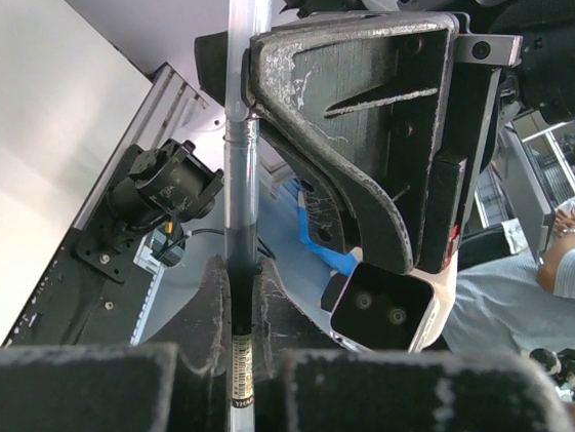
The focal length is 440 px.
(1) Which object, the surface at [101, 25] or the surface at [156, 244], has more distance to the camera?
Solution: The surface at [101, 25], by depth.
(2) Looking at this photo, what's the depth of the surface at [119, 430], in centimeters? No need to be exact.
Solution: Its depth is about 3 centimetres.
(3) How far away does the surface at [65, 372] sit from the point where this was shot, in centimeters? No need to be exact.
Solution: Estimated at 3 centimetres.
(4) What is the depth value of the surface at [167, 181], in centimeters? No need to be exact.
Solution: Depth: 45 centimetres.
